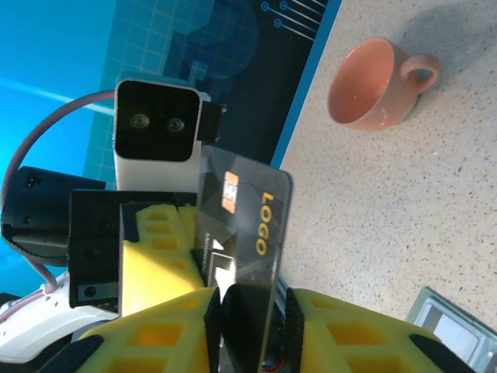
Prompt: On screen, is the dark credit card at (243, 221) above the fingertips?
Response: yes

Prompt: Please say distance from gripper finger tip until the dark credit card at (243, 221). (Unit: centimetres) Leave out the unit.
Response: 3

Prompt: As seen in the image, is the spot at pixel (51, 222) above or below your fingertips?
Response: above

